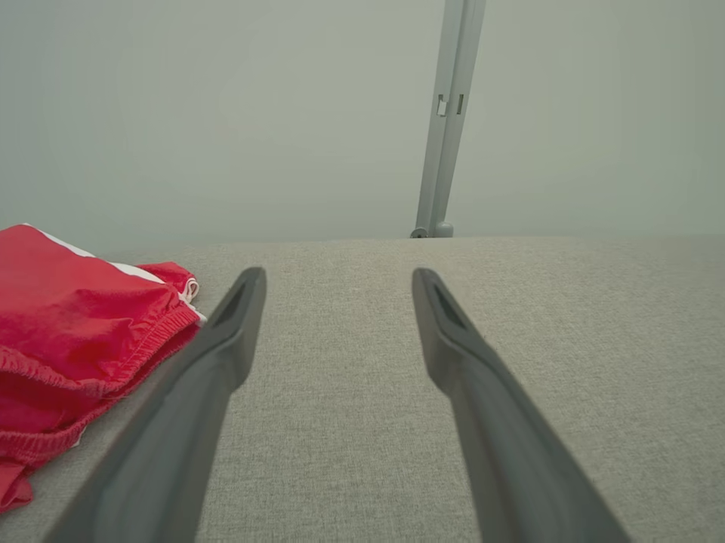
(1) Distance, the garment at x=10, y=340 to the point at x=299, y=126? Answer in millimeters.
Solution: 560 millimeters
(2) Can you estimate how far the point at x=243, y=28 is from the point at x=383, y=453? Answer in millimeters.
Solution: 635 millimeters
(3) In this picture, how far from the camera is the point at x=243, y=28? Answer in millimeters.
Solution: 560 millimeters
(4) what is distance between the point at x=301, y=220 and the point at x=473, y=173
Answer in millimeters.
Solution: 362 millimeters
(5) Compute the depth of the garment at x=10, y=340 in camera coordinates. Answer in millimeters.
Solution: 191 millimeters
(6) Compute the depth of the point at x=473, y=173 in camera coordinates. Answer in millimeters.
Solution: 766 millimeters
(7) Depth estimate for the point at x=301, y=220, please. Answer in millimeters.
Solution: 749 millimeters
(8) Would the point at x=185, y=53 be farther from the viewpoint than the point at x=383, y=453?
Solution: yes
